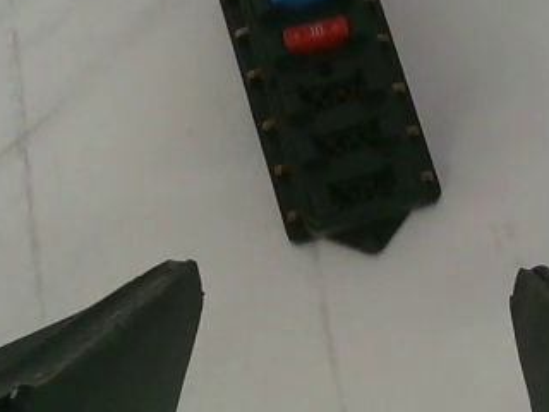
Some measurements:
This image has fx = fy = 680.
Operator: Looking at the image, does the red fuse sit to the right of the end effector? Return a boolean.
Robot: false
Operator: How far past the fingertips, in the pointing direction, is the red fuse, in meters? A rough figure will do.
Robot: ~0.08 metres
